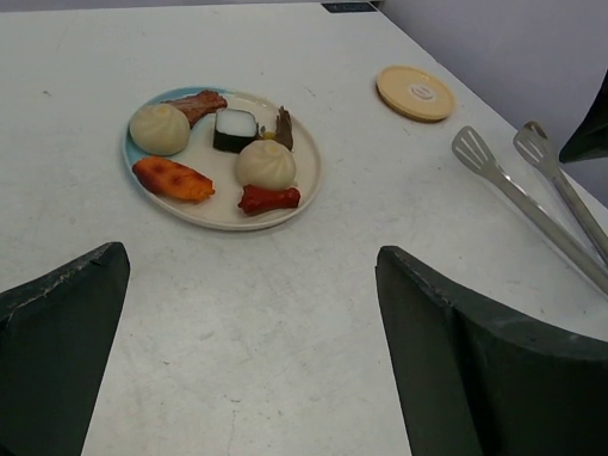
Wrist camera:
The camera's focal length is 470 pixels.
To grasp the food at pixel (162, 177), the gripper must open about 3 cm.
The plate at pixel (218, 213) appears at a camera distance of 44 cm.
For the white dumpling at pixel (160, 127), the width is 6 cm.
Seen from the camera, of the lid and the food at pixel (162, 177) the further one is the lid.
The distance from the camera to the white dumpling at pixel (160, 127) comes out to 45 cm.
